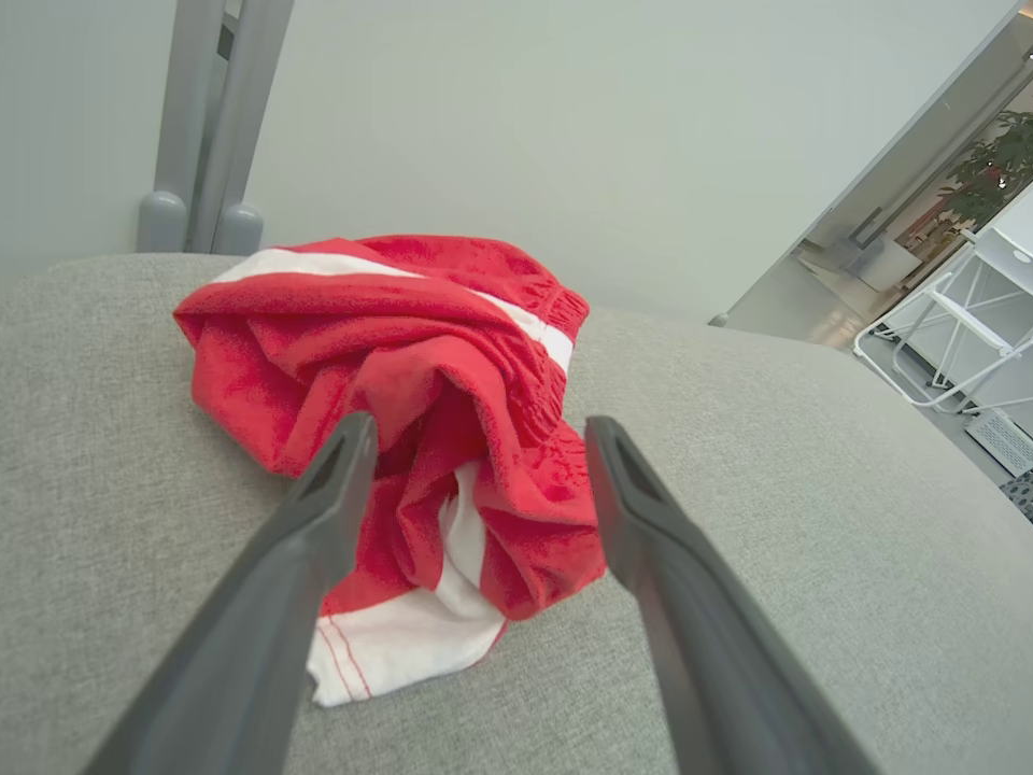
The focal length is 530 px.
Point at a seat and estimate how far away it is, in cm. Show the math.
Location: (1003, 259)
Endpoints: (929, 282), (1007, 362)
Size in the image = sqrt((1007 - 929)**2 + (362 - 282)**2) = 112 px
Real size ~ 41.2 cm
Depth = focal length * real size / size in the image = 530 * 41.2 / 112 = 195.0 cm
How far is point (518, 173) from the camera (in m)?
0.597
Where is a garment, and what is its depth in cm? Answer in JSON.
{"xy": [414, 329], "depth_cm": 13.9}
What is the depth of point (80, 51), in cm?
37.0
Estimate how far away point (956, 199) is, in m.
3.114
